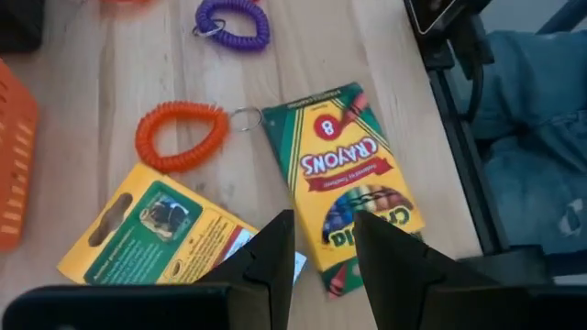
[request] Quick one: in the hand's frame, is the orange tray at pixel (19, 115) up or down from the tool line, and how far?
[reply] I'd say 2.7 cm up.
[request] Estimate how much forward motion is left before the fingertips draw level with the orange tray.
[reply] Roughly 6.8 cm ahead of the tips.
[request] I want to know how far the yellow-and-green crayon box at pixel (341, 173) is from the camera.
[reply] Close to 17.9 cm.
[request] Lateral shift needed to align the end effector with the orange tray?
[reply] About 16.5 cm left, I think.
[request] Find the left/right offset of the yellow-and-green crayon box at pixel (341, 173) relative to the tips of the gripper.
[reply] Roughly 1.7 cm right.
